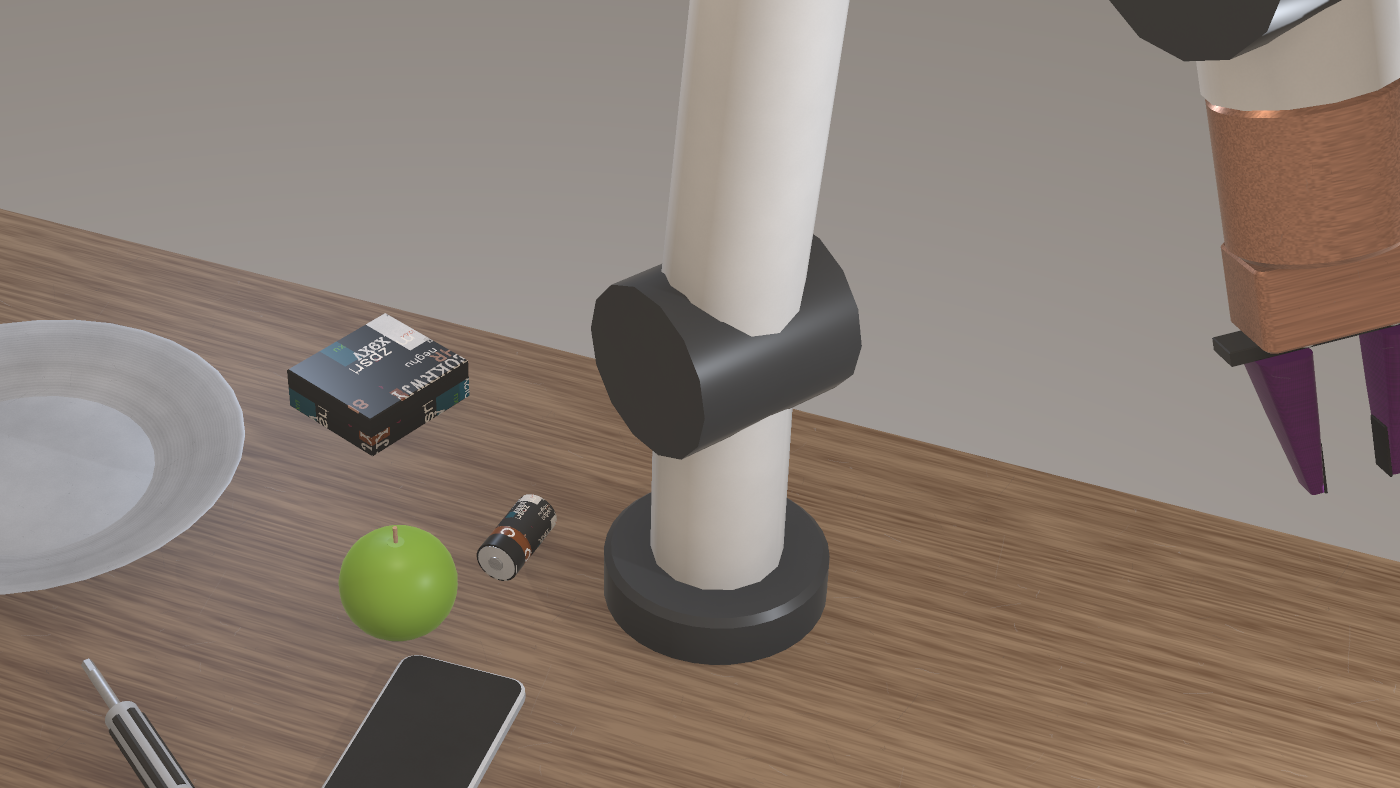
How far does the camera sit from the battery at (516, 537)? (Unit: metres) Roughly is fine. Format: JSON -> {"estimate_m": 1.4}
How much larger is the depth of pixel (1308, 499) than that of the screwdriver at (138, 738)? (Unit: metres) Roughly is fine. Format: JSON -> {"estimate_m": 1.5}
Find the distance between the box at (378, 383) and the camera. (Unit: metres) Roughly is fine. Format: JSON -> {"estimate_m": 1.5}
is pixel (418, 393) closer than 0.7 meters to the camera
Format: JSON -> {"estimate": false}
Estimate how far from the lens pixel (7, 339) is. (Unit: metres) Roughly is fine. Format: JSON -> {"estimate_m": 1.5}
